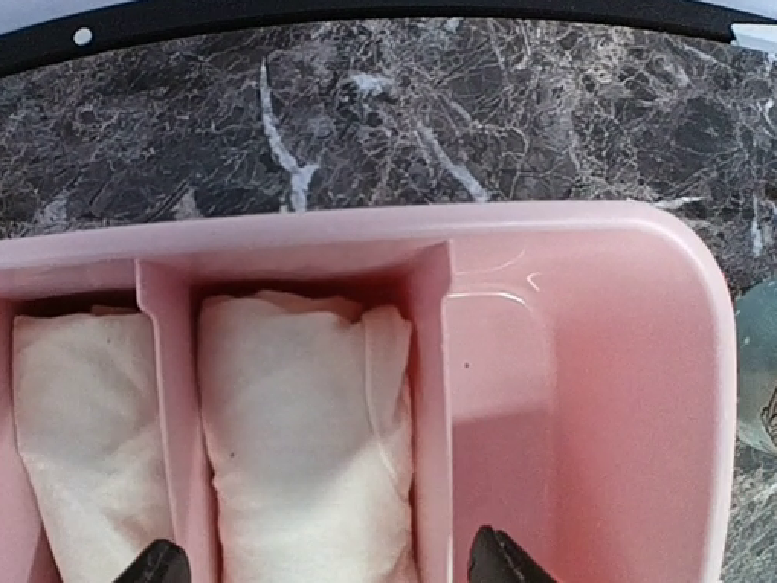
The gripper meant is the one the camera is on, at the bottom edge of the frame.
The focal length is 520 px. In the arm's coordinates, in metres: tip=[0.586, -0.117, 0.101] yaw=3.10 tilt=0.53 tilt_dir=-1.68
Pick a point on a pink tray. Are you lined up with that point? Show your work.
Pink tray: at (576, 231)
Spot straight below the gripper: (327, 532)
Gap right in the image ≈ 0.050 m
Gap up in the image ≈ 0.064 m
Image right, in the arm's axes = (cos(yaw), sin(yaw)) = (cos(3.10), sin(3.10)) = (-0.999, 0.042)
Image up, in the arm's axes = (-sin(yaw), cos(yaw)) = (-0.042, -0.999)
Move = gap right · image right + gap up · image up = 0.050 · (-0.999, 0.042) + 0.064 · (-0.042, -0.999) = (-0.053, -0.062) m
Target = tip + move = (0.586, -0.117) + (-0.053, -0.062) = (0.533, -0.179) m
Length of the move = √((-0.053)² + (-0.062)²) = 0.082 m
Lined up (within 0.02 m)? 0.082 ≥ 0.02, so no
